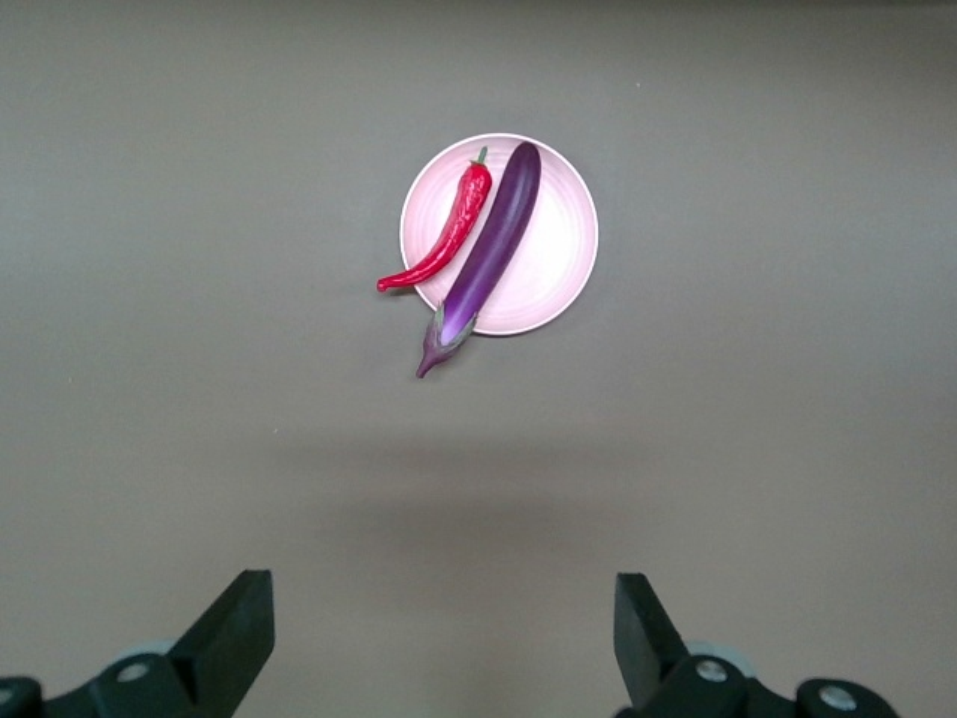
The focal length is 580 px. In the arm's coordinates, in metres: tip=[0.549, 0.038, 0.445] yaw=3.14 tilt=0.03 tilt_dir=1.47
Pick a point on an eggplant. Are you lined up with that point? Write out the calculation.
Eggplant: at (492, 247)
Where the gripper would land: (475, 373)
Offset right in the image ≈ 0.021 m
Offset up in the image ≈ 0.127 m
Image right, in the arm's axes = (cos(yaw), sin(yaw)) = (cos(3.14), sin(3.14)) = (-1.000, 0.002)
Image up, in the arm's axes = (-sin(yaw), cos(yaw)) = (-0.002, -1.000)
Move = offset right × image right + offset up × image up = 0.021 × (-1.000, 0.002) + 0.127 × (-0.002, -1.000) = (-0.021, -0.127) m
Goal = tip + move = (0.549, 0.038) + (-0.021, -0.127) = (0.528, -0.089) m
Distance to move = √((-0.021)² + (-0.127)²) = 0.129 m
Lined up (within 0.02 m)? 0.129 ≥ 0.02, so no
